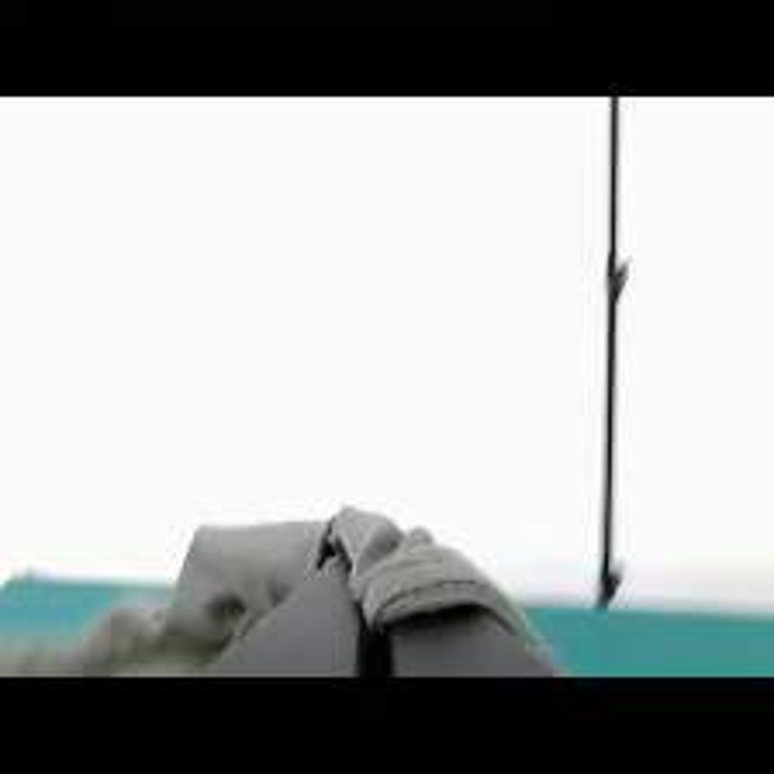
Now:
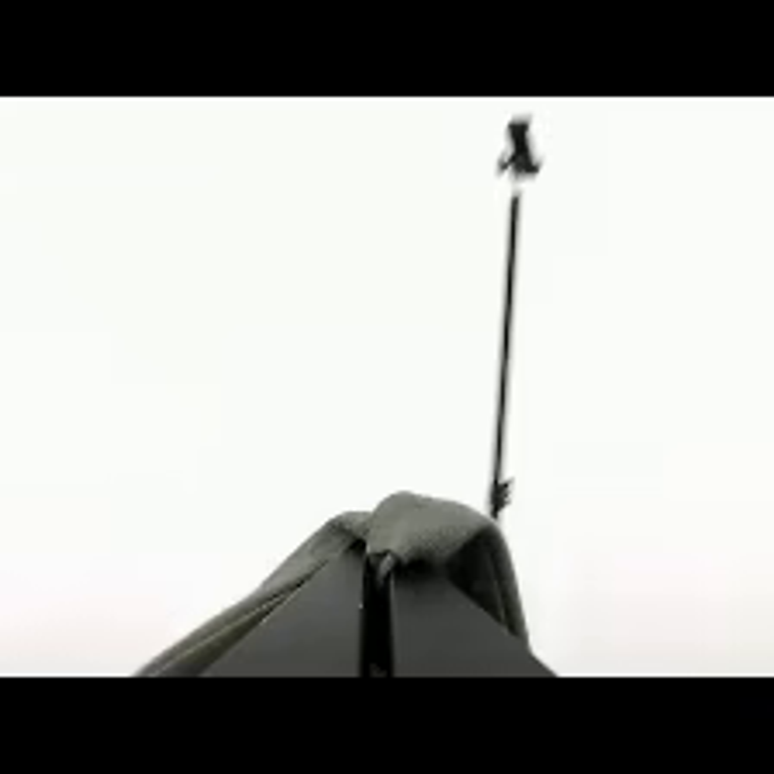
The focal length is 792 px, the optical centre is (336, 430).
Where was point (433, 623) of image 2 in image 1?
on the gripper
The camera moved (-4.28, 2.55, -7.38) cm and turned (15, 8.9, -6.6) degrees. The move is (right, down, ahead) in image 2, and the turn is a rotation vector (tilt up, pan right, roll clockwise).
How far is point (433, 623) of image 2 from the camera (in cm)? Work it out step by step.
Same point in image 1: it moves with the camera, so can't triangulate
Depth by eye ~ 14.6 cm
